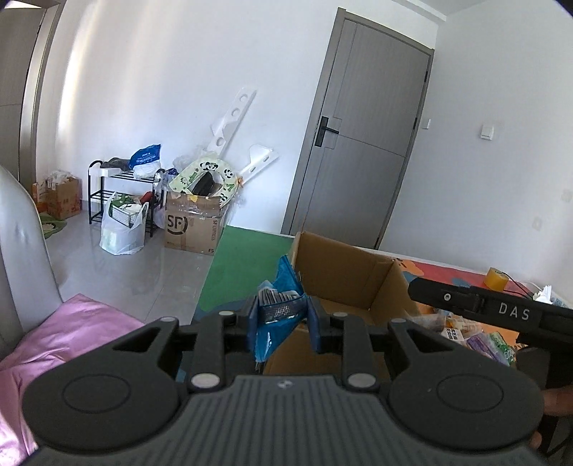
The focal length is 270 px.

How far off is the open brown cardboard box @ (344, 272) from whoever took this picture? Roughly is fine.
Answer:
0.4 m.
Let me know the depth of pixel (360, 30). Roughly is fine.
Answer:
1.5 m.
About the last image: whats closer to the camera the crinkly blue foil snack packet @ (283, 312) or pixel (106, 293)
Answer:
The crinkly blue foil snack packet @ (283, 312).
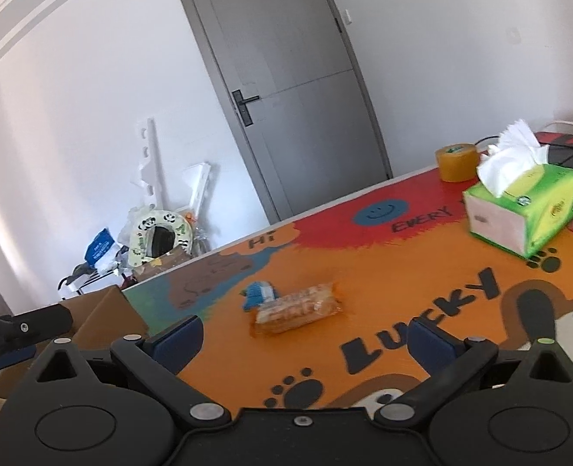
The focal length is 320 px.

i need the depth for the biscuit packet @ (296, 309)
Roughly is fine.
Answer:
0.3 m.
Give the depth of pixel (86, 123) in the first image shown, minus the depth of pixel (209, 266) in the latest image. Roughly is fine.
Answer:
1.0 m.
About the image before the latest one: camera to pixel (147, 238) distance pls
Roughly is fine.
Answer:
1.8 m.
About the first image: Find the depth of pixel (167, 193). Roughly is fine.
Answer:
1.6 m.
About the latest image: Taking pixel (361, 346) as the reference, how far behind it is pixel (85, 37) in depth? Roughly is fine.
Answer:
1.3 m.
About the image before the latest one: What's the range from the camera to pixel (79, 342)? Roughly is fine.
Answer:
0.5 m.
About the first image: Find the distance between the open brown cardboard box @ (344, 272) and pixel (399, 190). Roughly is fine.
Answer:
1.9 m.
